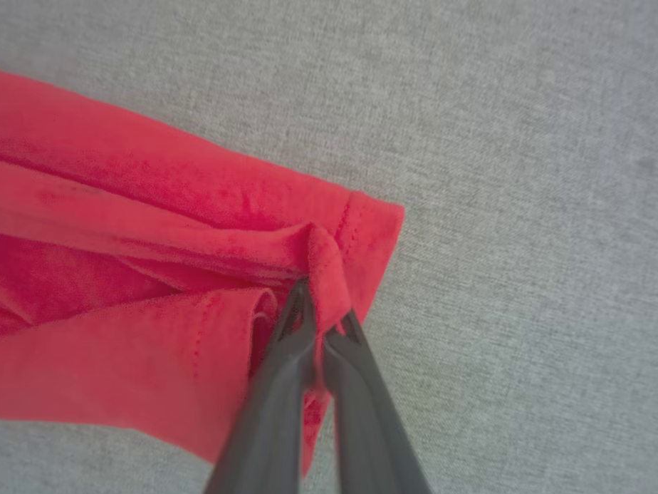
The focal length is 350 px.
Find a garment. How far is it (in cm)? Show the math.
Position in the image: (84, 250)
Edges: (22, 419), (130, 112)
Apparent span = √((130 − 22)² + (419 − 112)²) = 325 px
Real span ≈ 10.9 cm
Distance from the camera = focal length × real span ÷ apparent span = 350 × 10.9 ÷ 325 = 11.7 cm
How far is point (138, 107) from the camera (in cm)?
12.7
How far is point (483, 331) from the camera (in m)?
0.126
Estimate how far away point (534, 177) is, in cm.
12.5
